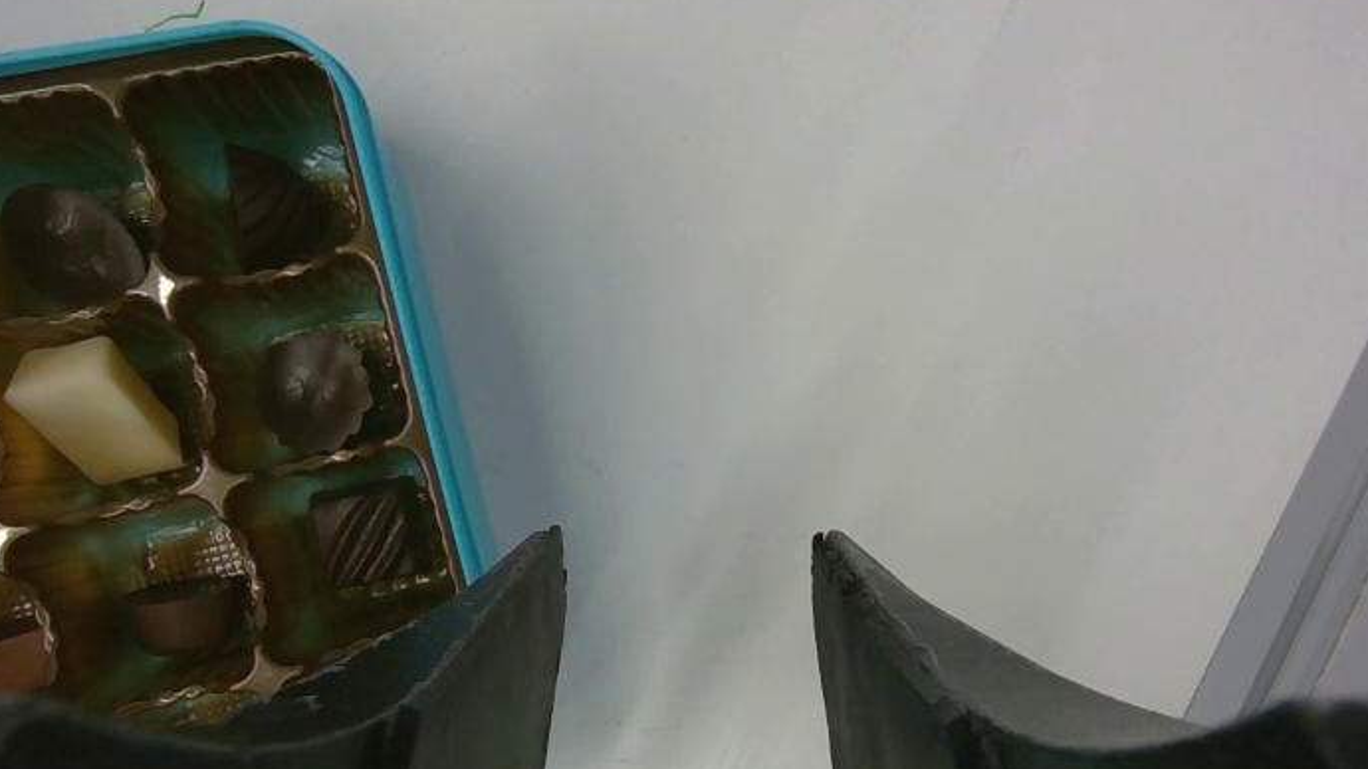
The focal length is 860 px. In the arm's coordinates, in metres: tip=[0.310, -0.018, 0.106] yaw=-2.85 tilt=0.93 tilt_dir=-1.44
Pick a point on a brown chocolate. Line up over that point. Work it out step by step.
Brown chocolate: at (183, 611)
Spot straight below the gripper: (617, 517)
Offset right in the picture ≈ -0.104 m
Offset up in the picture ≈ -0.020 m
Picture right, in the arm's axes = (cos(yaw), sin(yaw)) = (cos(-2.85), sin(-2.85)) = (-0.958, -0.287)
Picture up, in the arm's axes = (-sin(yaw), cos(yaw)) = (0.287, -0.958)
Move = offset right × picture right + offset up × picture up = -0.104 × (-0.958, -0.287) + (-0.020) × (0.287, -0.958) = (0.094, 0.049) m
Target = tip + move = (0.310, -0.018) + (0.094, 0.049) = (0.404, 0.031) m
Distance to move = √(0.094² + 0.049²) = 0.106 m
Lined up to begin with (within 0.02 m)? 0.106 ≥ 0.02, so no
